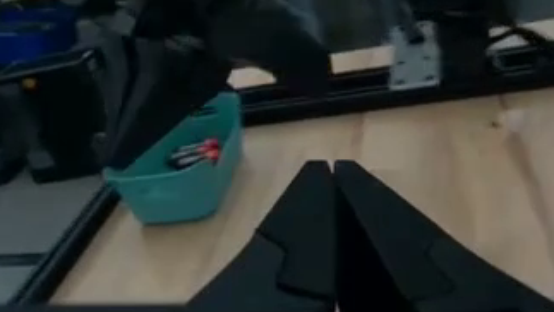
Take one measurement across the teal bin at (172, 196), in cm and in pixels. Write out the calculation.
True size ≈ 13.4 cm
Edge pixels: (130, 210), (241, 138)
Size in pixels = √((241 - 130)² + (210 - 138)²) = 132 px
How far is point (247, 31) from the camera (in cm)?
25.6
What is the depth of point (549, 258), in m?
0.367
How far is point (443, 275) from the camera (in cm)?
6.2
